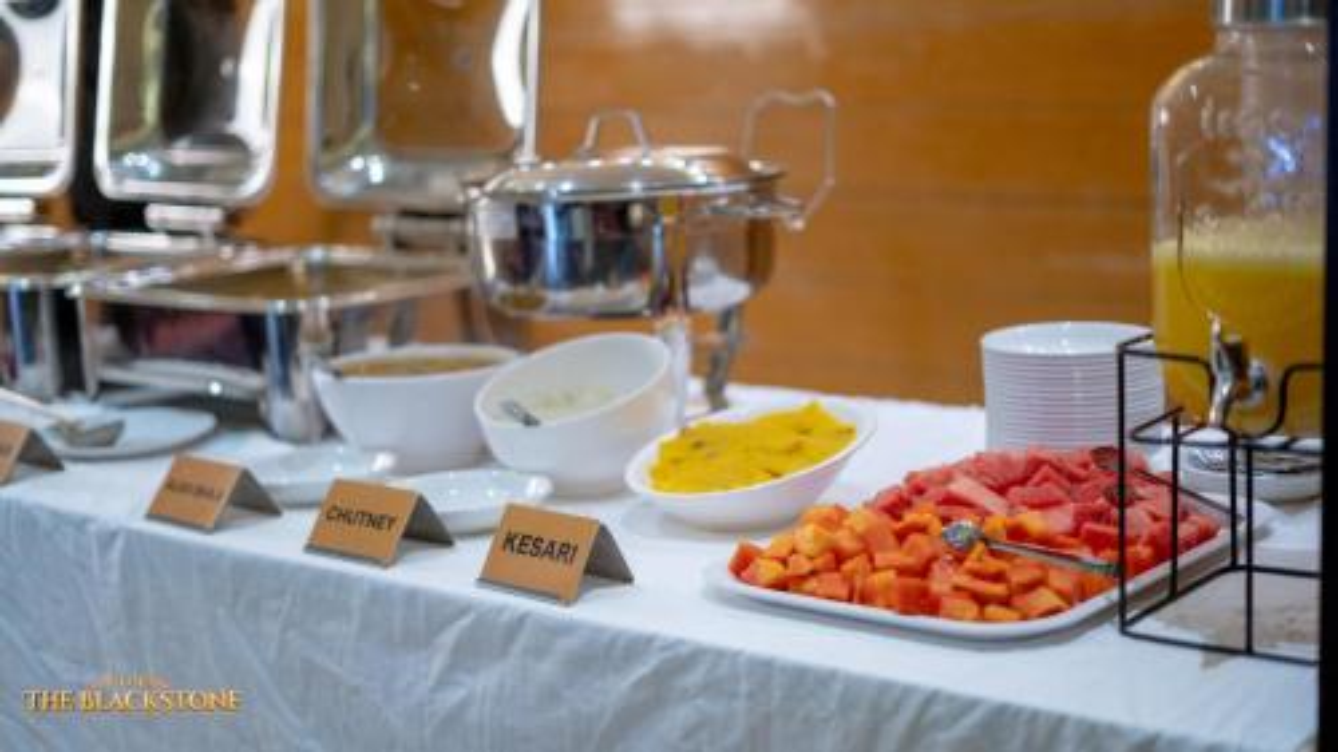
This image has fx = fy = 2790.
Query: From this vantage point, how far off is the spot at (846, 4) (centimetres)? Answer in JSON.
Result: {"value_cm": 372.0}
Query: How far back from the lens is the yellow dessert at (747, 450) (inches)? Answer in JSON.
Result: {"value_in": 94.1}
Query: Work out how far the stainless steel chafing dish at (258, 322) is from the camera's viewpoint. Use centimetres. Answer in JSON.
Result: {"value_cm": 278.2}
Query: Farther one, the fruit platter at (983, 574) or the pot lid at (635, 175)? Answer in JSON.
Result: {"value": "pot lid"}
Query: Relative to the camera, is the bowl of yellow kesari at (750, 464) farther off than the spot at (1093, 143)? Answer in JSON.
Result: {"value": false}
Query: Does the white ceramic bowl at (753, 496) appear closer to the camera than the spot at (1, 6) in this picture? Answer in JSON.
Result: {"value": true}
